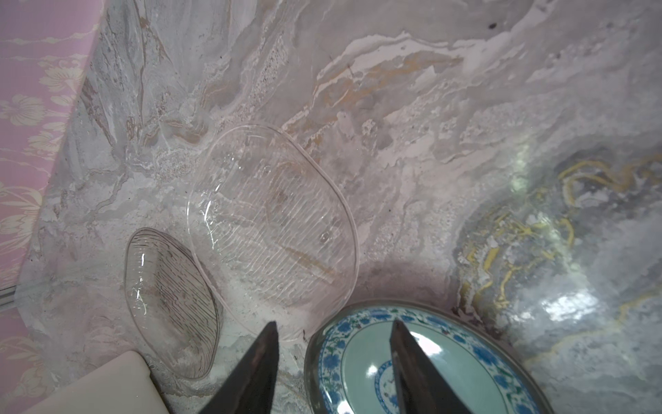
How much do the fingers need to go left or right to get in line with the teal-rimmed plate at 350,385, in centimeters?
1.5 centimeters to the right.

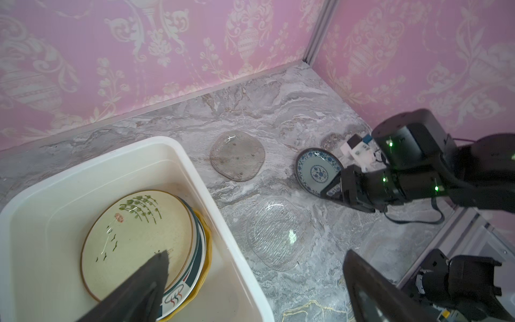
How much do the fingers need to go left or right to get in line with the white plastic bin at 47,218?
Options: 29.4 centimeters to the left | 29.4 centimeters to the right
29.4 centimeters to the left

